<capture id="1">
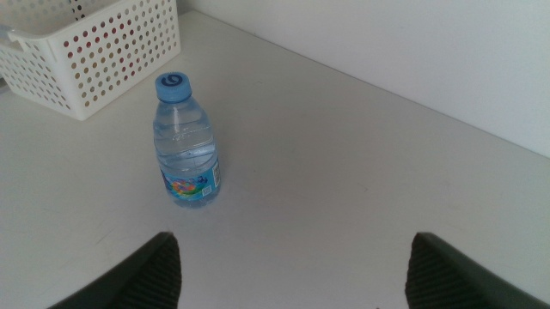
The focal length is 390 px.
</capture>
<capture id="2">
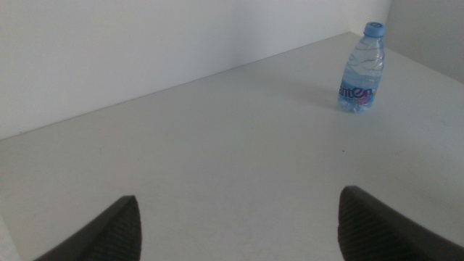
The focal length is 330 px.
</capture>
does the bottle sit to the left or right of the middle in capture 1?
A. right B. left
B
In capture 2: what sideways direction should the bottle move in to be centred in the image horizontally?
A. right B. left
B
